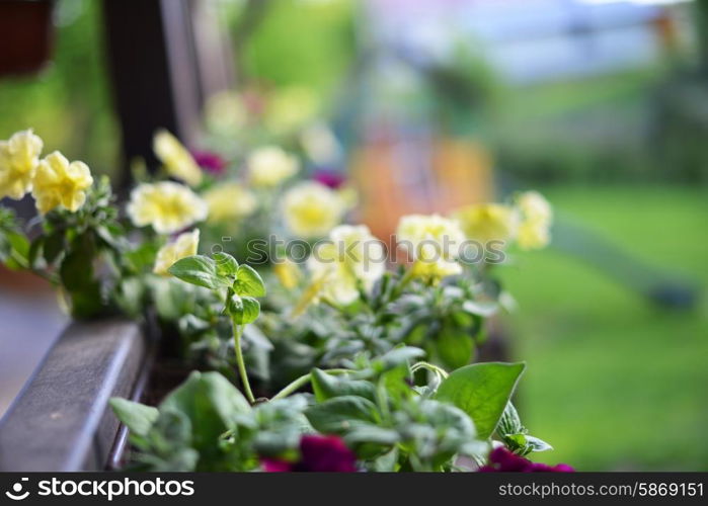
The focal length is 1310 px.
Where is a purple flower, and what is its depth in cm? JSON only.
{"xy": [519, 464], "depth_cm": 65.6}
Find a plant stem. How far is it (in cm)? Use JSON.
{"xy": [241, 362], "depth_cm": 75.4}
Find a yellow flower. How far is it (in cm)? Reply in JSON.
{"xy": [165, 206], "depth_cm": 91.7}
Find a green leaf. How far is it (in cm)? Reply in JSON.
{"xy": [209, 407], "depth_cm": 65.6}
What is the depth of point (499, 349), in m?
1.32
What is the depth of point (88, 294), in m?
0.90
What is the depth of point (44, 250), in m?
0.88
